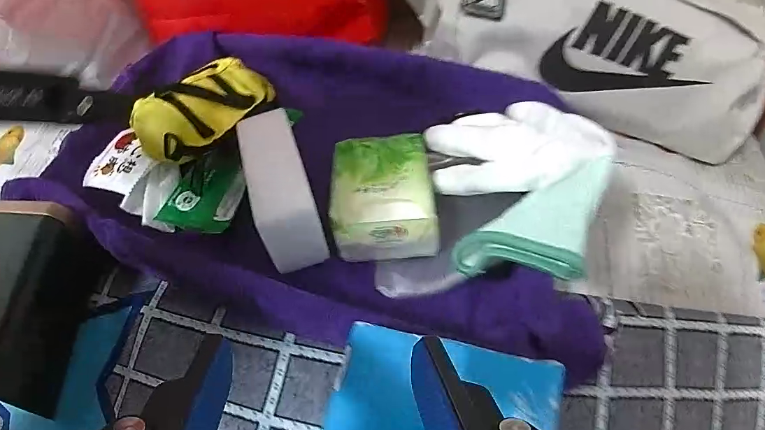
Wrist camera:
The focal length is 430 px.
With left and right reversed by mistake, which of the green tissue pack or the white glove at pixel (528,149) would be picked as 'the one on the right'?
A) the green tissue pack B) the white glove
A
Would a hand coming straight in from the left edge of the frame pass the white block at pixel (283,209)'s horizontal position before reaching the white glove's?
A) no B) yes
B
